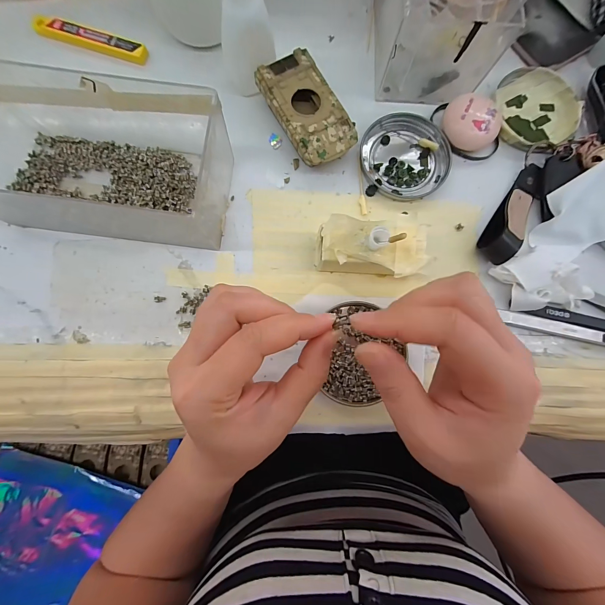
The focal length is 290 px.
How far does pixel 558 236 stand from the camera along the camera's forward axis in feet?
0.82

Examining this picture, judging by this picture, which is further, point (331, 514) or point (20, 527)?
point (20, 527)

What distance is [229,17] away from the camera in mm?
216

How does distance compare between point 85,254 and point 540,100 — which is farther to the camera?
point 540,100

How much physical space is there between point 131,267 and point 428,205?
261 mm

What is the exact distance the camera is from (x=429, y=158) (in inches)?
10.48

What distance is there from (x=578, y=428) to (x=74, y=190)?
45.9 centimetres

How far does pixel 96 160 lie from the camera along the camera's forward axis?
24.7 cm

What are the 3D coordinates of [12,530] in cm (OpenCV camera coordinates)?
(-45.0, 35.4, 45.3)

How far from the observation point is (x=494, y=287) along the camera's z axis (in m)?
0.25

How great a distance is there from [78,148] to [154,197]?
84mm

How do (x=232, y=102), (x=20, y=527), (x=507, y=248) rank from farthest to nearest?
(x=20, y=527)
(x=232, y=102)
(x=507, y=248)

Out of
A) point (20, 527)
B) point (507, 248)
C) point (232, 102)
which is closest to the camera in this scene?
point (507, 248)

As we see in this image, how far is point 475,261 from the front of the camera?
0.25 metres

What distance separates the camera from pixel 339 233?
8.42 inches

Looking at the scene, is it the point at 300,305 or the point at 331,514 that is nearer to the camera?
the point at 300,305

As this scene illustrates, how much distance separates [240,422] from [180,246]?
0.534ft

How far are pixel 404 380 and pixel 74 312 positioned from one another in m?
0.25

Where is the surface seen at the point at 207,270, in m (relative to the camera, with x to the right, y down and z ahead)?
(-0.080, -0.027, 0.245)

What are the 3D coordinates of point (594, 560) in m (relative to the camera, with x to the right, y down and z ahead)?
(0.217, 0.191, 0.217)

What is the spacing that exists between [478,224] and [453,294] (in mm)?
160

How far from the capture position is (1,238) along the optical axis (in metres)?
0.24

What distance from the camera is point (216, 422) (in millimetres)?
140
